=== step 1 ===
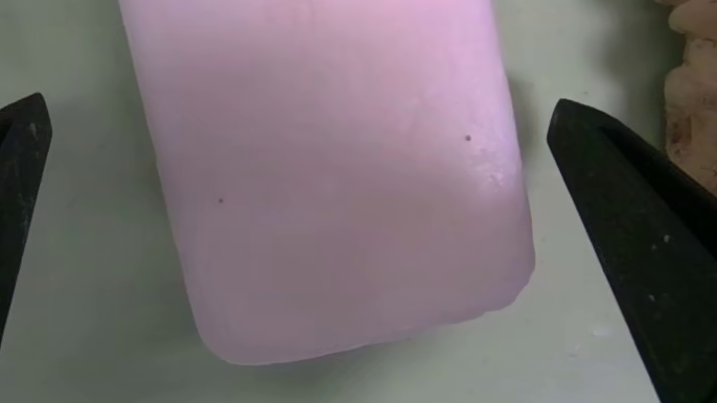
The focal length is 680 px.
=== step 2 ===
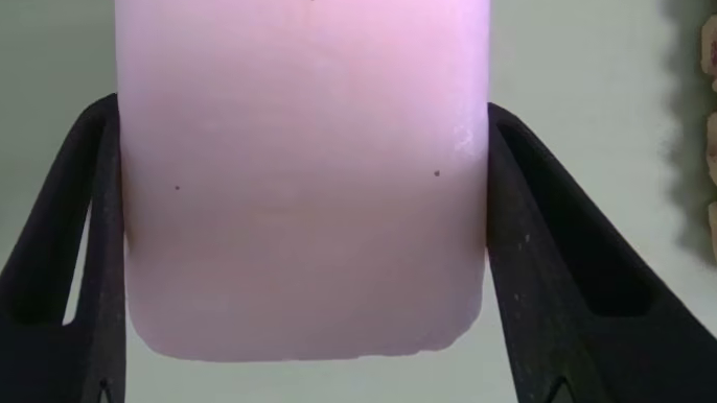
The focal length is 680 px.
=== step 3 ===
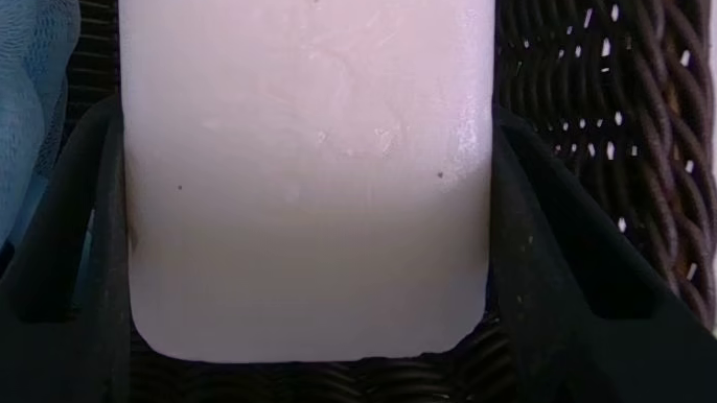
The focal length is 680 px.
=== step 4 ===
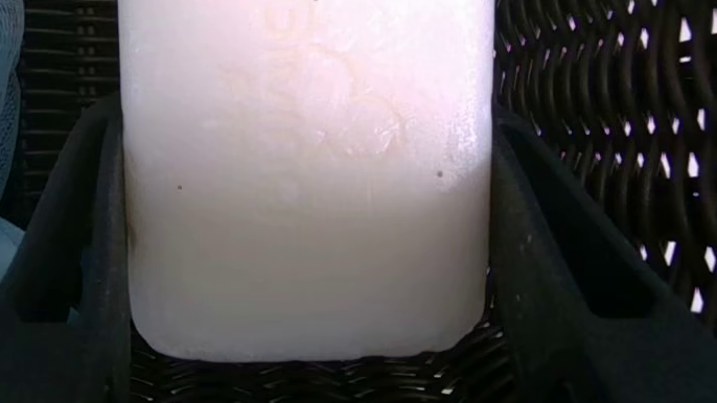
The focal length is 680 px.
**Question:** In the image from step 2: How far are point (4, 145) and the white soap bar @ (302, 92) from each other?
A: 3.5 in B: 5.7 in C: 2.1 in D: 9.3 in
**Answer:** B

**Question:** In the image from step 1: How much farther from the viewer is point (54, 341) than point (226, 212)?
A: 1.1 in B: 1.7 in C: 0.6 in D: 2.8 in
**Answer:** A

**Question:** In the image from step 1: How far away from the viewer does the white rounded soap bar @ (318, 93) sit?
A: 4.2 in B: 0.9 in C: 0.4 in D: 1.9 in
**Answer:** A

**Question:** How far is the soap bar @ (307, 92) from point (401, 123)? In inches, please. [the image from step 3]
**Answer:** 0.6 in

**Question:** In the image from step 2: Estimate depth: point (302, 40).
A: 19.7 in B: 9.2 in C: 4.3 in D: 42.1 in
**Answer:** C

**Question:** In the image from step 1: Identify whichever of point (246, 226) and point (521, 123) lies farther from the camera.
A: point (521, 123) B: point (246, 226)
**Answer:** A

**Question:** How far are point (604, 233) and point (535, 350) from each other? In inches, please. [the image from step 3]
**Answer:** 0.8 in

